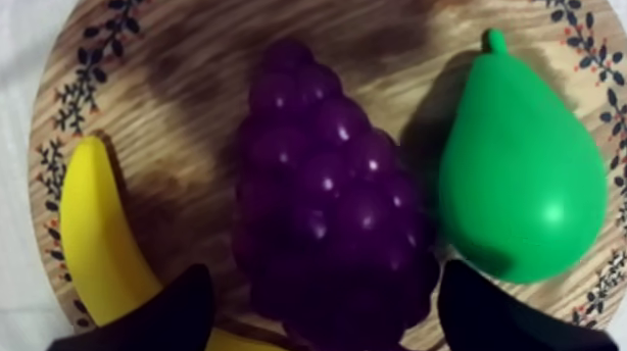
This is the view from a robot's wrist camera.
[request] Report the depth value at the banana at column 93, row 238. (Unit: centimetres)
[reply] 14
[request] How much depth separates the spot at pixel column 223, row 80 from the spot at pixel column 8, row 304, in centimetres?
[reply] 3
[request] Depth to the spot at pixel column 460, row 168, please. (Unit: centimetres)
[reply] 12
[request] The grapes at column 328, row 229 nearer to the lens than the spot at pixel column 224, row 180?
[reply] yes
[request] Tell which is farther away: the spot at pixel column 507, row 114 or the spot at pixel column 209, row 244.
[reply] spot at pixel column 209, row 244
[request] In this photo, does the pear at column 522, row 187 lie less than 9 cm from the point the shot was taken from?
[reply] no
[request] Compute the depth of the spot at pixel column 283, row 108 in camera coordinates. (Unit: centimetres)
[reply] 13
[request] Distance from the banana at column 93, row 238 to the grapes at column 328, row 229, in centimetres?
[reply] 9
